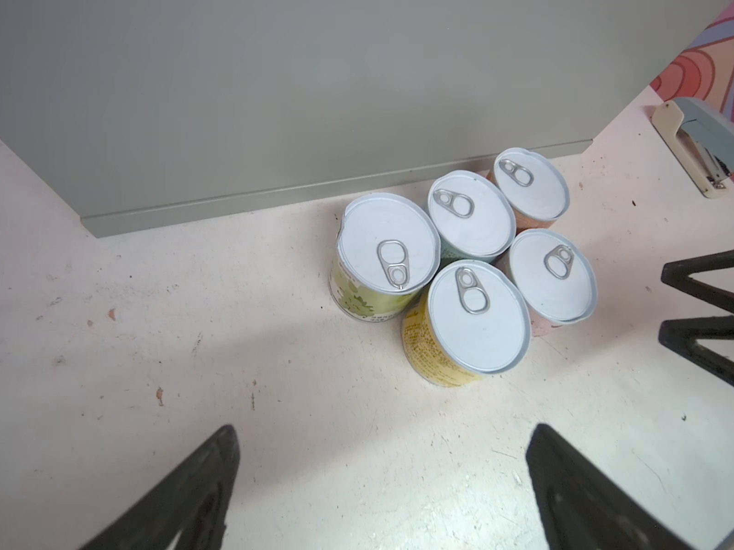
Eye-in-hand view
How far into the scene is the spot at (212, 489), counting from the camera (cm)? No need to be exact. About 8 centimeters.
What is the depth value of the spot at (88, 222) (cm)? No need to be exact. About 22 centimeters.
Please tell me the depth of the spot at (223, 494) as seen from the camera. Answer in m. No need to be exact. About 0.09 meters.
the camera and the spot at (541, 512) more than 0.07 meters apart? Yes.
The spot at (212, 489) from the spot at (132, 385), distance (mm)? About 163 millimeters.
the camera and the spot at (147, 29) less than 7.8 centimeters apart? No.
